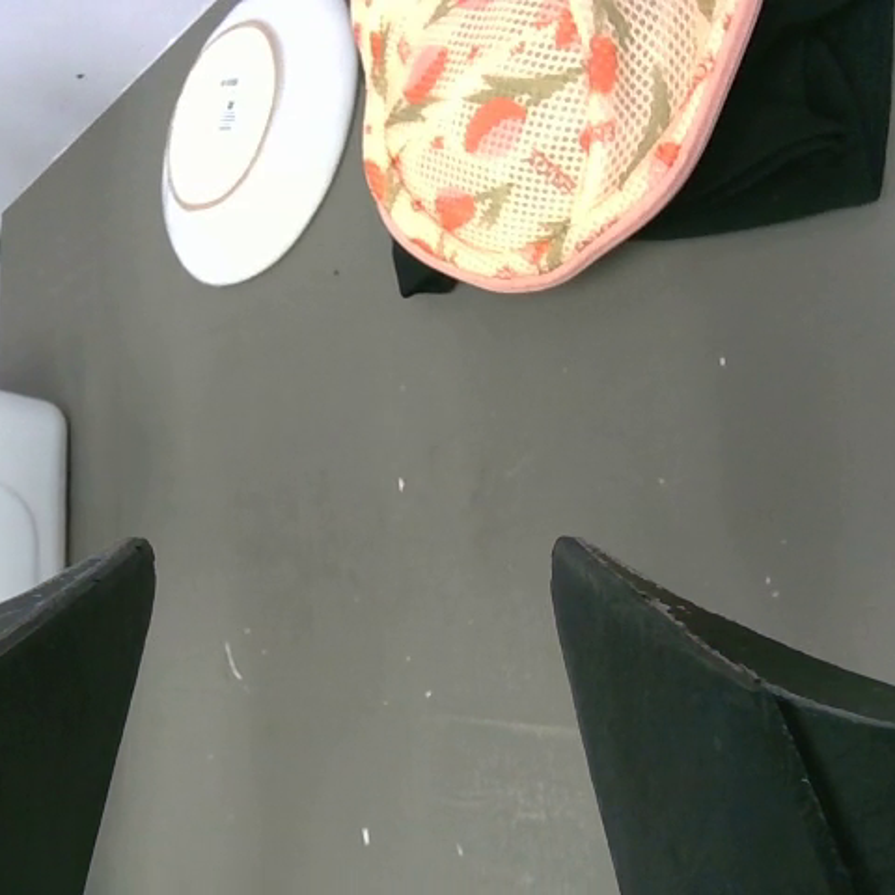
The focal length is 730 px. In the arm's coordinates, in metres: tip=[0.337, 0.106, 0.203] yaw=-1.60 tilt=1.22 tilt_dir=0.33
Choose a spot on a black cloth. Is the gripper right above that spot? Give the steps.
Black cloth: pixel (798, 144)
Going straight down, the gripper lands at: (692, 577)
Error right in the image ≈ 0.061 m
Error up in the image ≈ 0.142 m
Image right, in the arm's axes = (cos(yaw), sin(yaw)) = (cos(-1.60), sin(-1.60)) = (-0.029, -1.000)
Image up, in the arm's axes = (-sin(yaw), cos(yaw)) = (1.000, -0.029)
Move = error right · image right + error up · image up = 0.061 · (-0.029, -1.000) + 0.142 · (1.000, -0.029) = (0.140, -0.065) m
Target = tip + move = (0.337, 0.106) + (0.140, -0.065) = (0.477, 0.041) m
Distance to move = √(0.140² + (-0.065)²) = 0.154 m
Lined up (within 0.02 m)? 0.154 ≥ 0.02, so no
